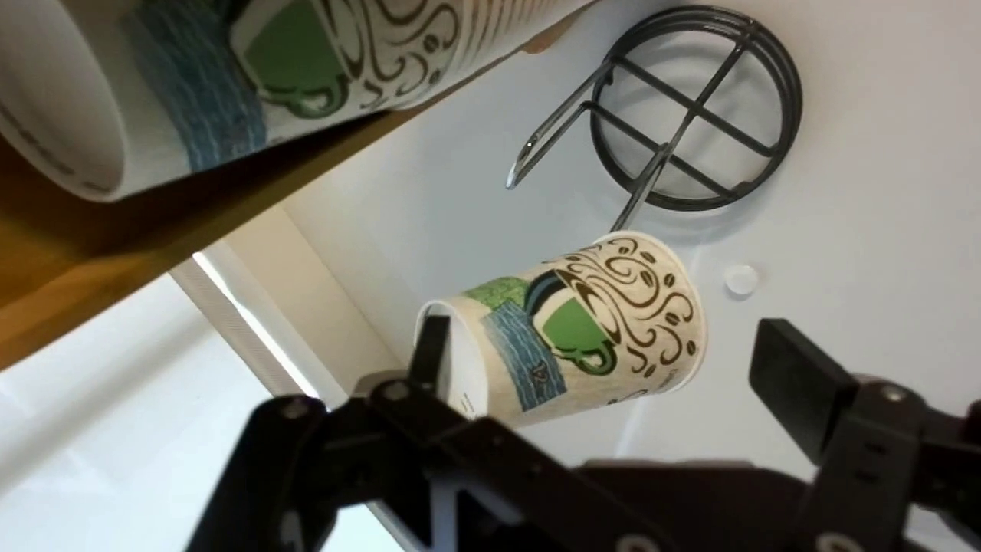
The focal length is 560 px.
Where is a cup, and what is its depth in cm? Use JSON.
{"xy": [612, 307], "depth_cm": 24.4}
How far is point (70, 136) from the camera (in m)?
0.133
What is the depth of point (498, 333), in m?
0.221
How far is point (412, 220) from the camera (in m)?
0.702
